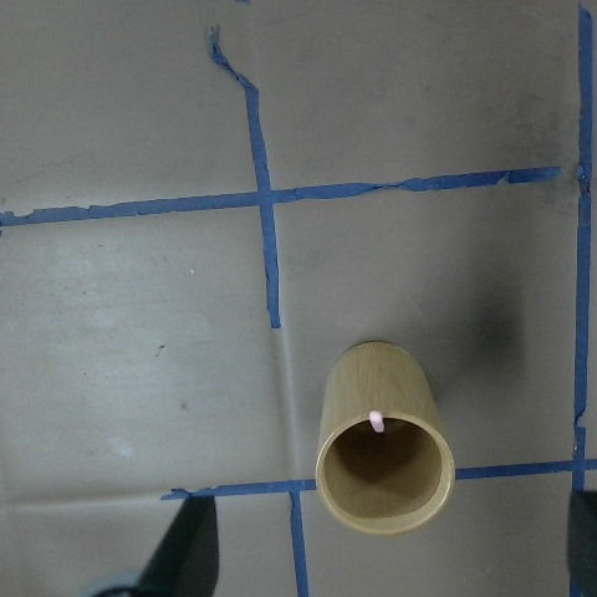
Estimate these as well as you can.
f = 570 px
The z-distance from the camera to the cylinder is 0.395 metres.
